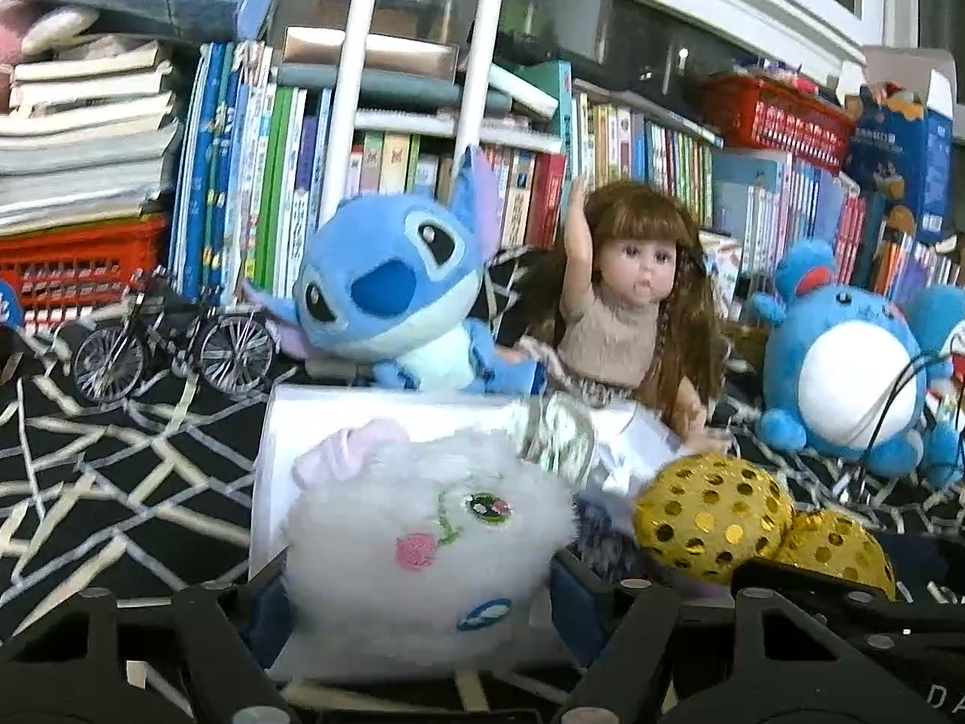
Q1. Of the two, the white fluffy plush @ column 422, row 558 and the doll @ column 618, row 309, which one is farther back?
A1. In this photo, of the white fluffy plush @ column 422, row 558 and the doll @ column 618, row 309, the more distant one is the doll.

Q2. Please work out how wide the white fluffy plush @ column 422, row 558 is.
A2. The white fluffy plush @ column 422, row 558 measures 0.067 m across.

